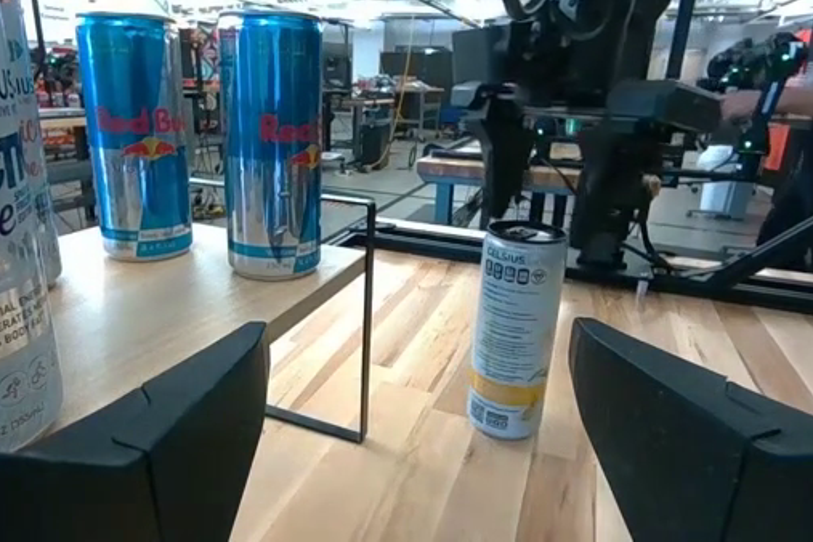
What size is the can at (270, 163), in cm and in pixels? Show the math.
Physical size ≈ 13.4 cm
Endpoints: (270, 12), (270, 278)
Size in the image = 278 - 12 = 266 px
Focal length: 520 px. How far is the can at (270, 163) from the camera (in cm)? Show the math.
Distance from the camera = focal length · physical size / size in the image = 520 · 13.4 / 266 = 26.2 cm
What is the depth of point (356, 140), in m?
4.77
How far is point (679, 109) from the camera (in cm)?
27.9
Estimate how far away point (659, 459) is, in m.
0.08
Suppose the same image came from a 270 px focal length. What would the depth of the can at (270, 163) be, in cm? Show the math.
Distance from the camera = focal length · physical size / size in the image = 270 · 13.4 / 266 = 13.6 cm
